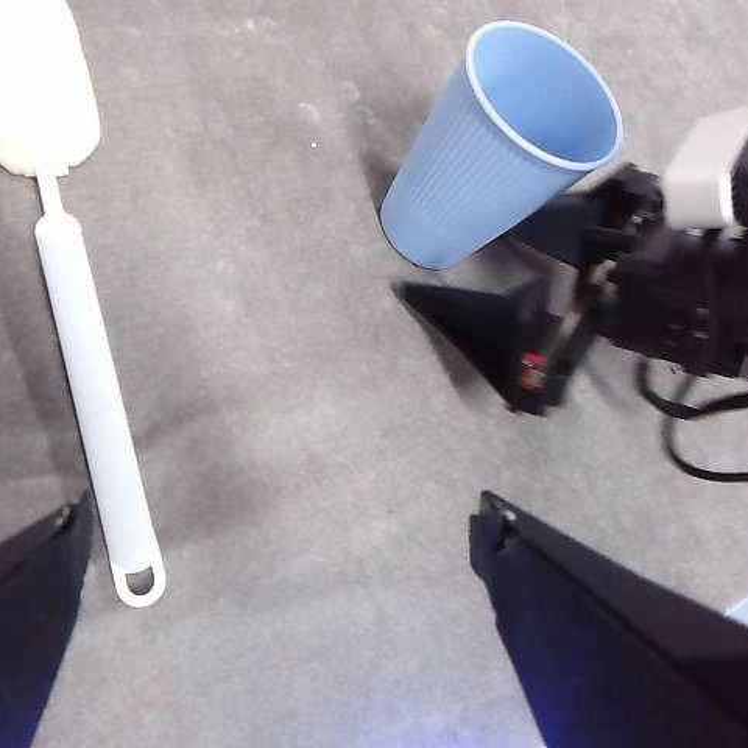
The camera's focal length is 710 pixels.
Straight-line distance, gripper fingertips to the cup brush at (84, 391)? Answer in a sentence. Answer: Measured from the fingertips, the cup brush at (84, 391) is 17.6 centimetres away.
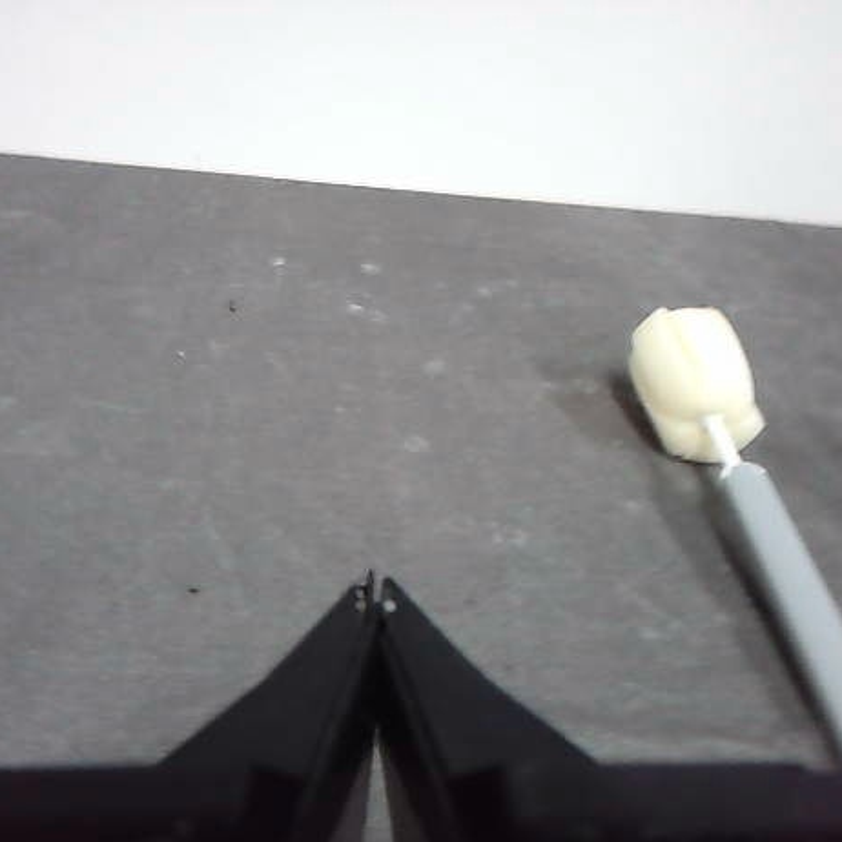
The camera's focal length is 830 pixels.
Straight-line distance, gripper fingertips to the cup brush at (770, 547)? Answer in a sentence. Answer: Measured from the fingertips, the cup brush at (770, 547) is 24.7 centimetres away.
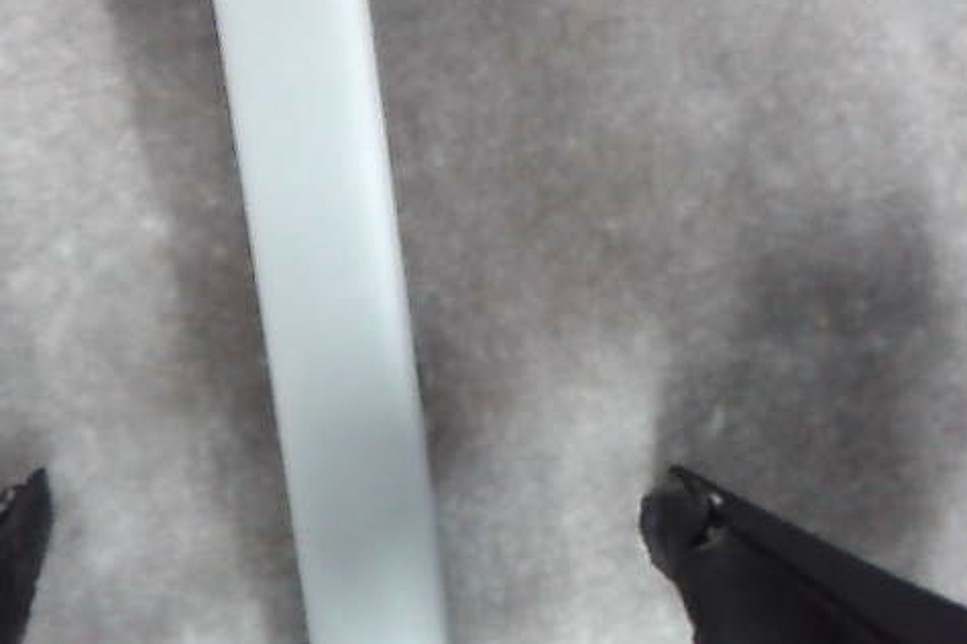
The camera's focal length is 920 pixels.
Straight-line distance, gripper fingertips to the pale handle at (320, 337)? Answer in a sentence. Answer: Measured from the fingertips, the pale handle at (320, 337) is 2.7 centimetres away.
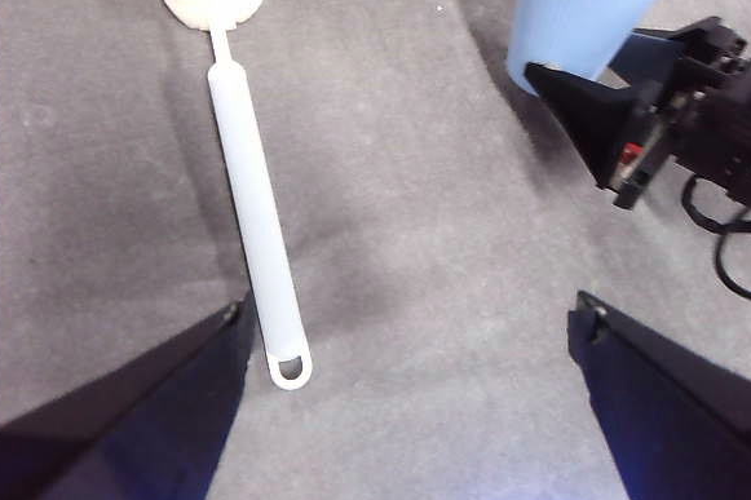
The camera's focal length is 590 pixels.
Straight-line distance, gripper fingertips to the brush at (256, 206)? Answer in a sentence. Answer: Measured from the fingertips, the brush at (256, 206) is 17.4 centimetres away.
